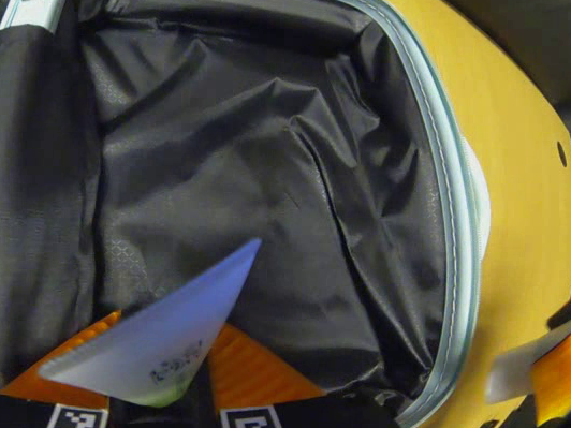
Q: How far away does the spot at pixel 29,329 sit from the point where this was shot (inches)? Format: JSON
A: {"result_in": 3.7}
Q: Compute the depth of the spot at pixel 357,279 in camera coordinates. Answer in inches. Format: JSON
A: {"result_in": 8.4}
Q: Determine whether the spot at pixel 264,259 is positioned at a distance of less than 12in from the camera. Format: JSON
A: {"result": true}
Q: What's the camera's distance to the spot at pixel 316,216 (inches)? Format: JSON
A: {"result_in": 8.2}
Q: Where along the depth axis is the spot at pixel 244,231, counting from the camera (inches)? Format: JSON
A: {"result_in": 7.4}
Q: how far away is the spot at pixel 401,106 from the camera in this shot
Answer in inches. Format: JSON
A: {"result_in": 8.0}
Q: For the log: distance between the spot at pixel 419,334 and the spot at pixel 357,279 (inches)? Format: JSON
A: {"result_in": 2.3}
Q: Depth of the spot at pixel 419,334 from the viewer (inches)? Format: JSON
A: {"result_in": 7.4}
